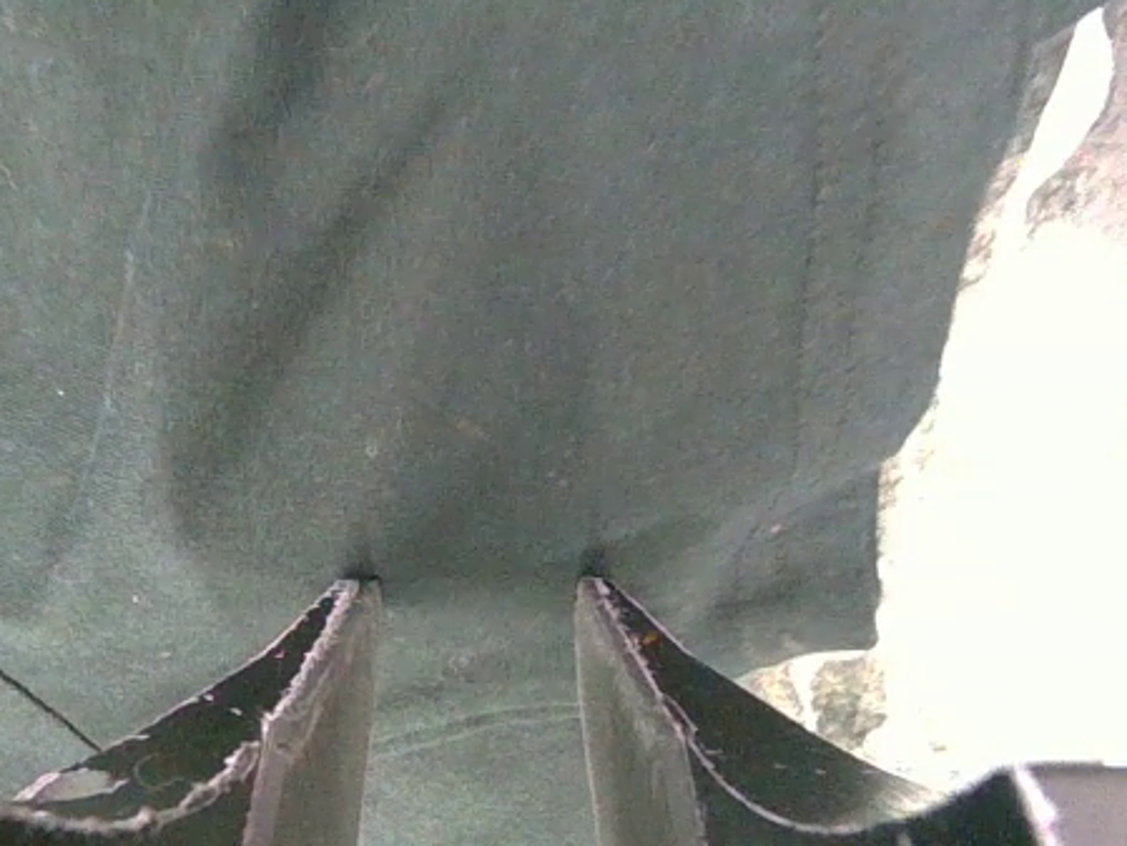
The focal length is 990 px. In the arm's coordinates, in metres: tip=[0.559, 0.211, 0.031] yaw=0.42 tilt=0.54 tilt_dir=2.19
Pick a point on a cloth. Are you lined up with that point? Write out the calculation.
Cloth: at (186, 239)
Where the gripper would land: (474, 591)
Error right in the picture ≈ -0.036 m
Error up in the picture ≈ 0.054 m
Picture right, in the arm's axes = (cos(yaw), sin(yaw)) = (cos(0.42), sin(0.42)) = (0.913, 0.408)
Picture up, in the arm's axes = (-sin(yaw), cos(yaw)) = (-0.408, 0.913)
Move = error right × picture right + error up × picture up = -0.036 × (0.913, 0.408) + 0.054 × (-0.408, 0.913) = (-0.055, 0.035) m
Target = tip + move = (0.559, 0.211) + (-0.055, 0.035) = (0.504, 0.246) m
Distance to move = √((-0.055)² + 0.035²) = 0.065 m
Lined up (within 0.02 m)? 0.065 ≥ 0.02, so no
